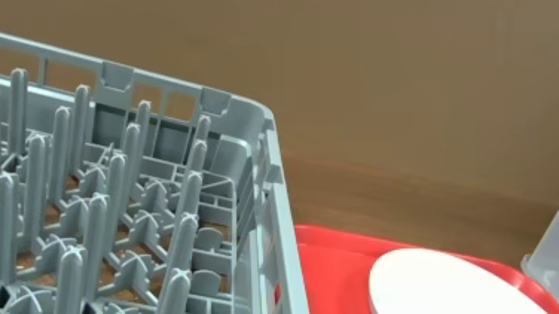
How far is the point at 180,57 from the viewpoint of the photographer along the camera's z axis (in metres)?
0.579

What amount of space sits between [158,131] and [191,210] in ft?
0.516

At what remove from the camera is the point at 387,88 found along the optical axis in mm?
641

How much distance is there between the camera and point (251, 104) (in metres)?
0.461

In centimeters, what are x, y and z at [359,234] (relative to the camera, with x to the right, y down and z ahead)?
(8.3, 8.2, 51.0)

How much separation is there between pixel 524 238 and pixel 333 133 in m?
0.279

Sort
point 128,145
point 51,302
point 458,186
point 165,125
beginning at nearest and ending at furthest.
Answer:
point 51,302 → point 128,145 → point 165,125 → point 458,186

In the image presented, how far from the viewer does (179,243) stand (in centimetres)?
27.4

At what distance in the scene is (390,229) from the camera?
1.765 ft

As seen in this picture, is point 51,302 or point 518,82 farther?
point 518,82

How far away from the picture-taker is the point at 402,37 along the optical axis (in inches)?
24.14

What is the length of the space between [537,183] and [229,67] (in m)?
0.503

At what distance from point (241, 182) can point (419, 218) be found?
24.8 cm

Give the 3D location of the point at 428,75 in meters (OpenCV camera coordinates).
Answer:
(0.191, -0.104, 0.642)

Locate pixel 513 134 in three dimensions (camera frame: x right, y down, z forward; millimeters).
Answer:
(330, -30, 706)

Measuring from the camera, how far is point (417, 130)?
67.7cm

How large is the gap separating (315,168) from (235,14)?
0.212 m

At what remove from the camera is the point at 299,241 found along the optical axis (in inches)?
17.70

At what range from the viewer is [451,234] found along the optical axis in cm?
57.8

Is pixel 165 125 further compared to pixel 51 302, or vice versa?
pixel 165 125

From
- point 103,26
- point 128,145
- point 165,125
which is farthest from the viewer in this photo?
point 103,26

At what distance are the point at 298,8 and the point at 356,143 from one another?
7.85 inches
